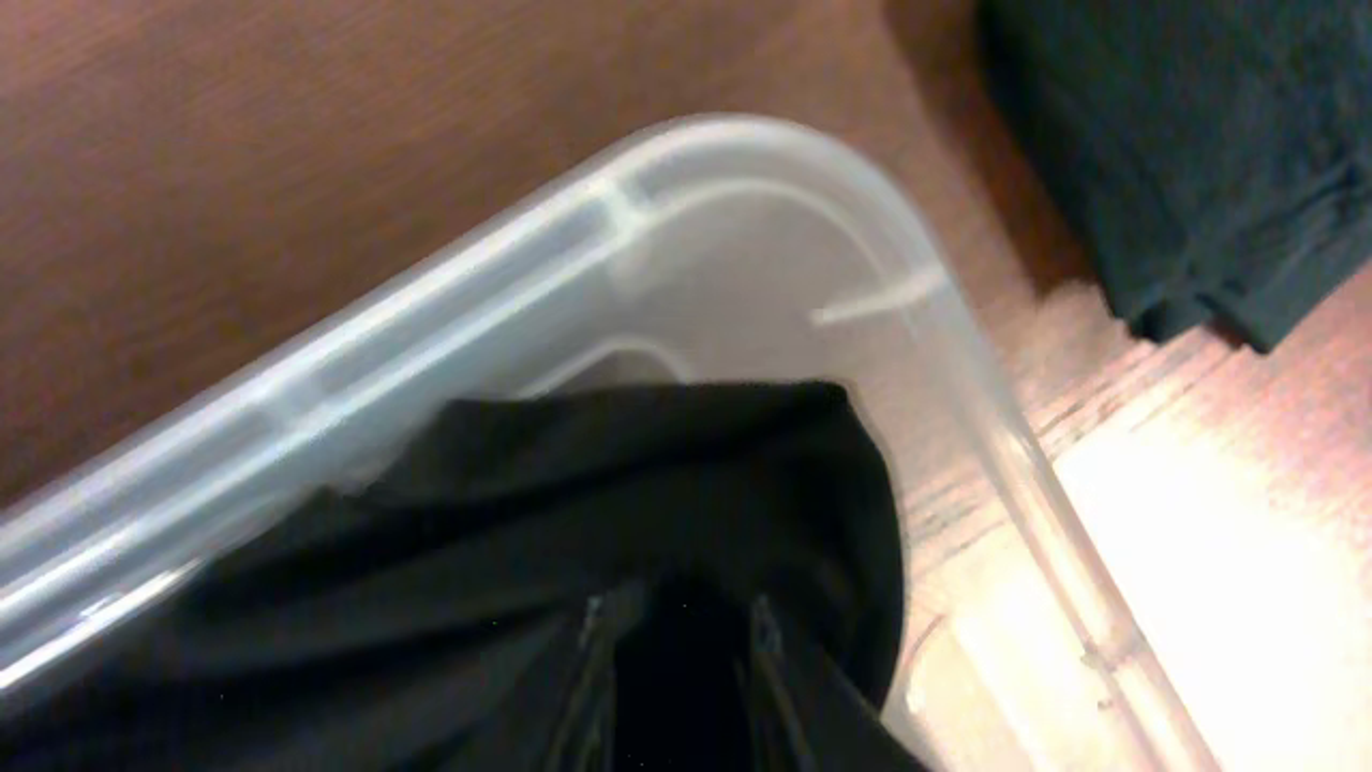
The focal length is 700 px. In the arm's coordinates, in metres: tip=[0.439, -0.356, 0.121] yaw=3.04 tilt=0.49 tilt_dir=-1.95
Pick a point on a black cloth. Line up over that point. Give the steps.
Black cloth: at (1188, 104)
Spot straight below the gripper: (632, 512)
Gap right in the picture ≈ 0.166 m
Gap up in the picture ≈ 0.124 m
Picture right, in the arm's axes = (cos(yaw), sin(yaw)) = (cos(3.04), sin(3.04)) = (-0.995, 0.101)
Picture up, in the arm's axes = (-sin(yaw), cos(yaw)) = (-0.101, -0.995)
Move = gap right * picture right + gap up * picture up = 0.166 * (-0.995, 0.101) + 0.124 * (-0.101, -0.995) = (-0.178, -0.107) m
New position = tip + move = (0.439, -0.356) + (-0.178, -0.107) = (0.261, -0.463) m
Distance to move = sqrt((-0.178)^2 + (-0.107)^2) = 0.208 m
Lined up already (within 0.02 m)? 0.208 >= 0.02, so no
